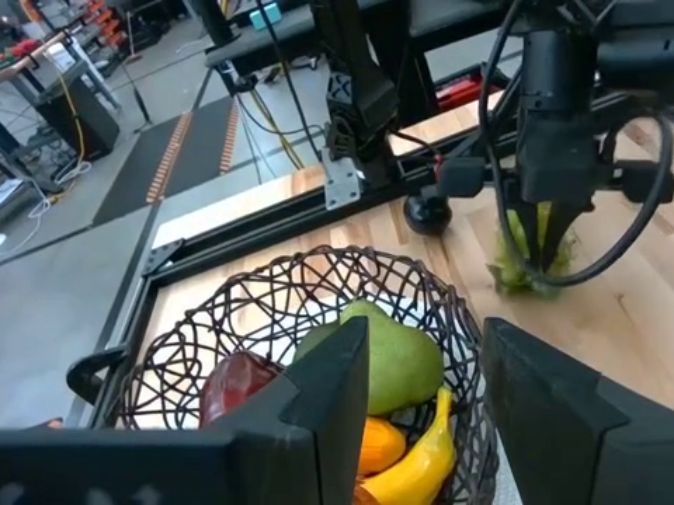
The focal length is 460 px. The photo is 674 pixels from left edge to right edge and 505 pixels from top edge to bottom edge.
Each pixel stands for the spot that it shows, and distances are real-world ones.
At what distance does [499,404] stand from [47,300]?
9.879 ft

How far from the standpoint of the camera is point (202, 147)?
3270 millimetres

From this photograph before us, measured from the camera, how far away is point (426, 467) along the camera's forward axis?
300mm

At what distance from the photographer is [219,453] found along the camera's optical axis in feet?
0.12

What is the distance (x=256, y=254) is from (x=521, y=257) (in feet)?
1.21

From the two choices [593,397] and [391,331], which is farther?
[391,331]

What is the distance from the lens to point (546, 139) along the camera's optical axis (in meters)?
0.31

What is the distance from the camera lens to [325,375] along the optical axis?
0.07 meters

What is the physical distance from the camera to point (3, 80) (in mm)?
3602

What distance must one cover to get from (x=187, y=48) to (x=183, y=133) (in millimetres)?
2008

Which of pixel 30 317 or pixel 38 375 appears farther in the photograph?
pixel 30 317

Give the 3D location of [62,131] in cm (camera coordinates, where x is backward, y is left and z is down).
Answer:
(-376.4, 211.8, -94.4)

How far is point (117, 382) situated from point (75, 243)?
2829 mm

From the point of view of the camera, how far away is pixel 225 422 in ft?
0.20

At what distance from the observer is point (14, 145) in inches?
149.49

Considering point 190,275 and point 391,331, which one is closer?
point 391,331

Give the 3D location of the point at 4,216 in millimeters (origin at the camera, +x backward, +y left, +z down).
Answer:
(-3770, 2541, -275)
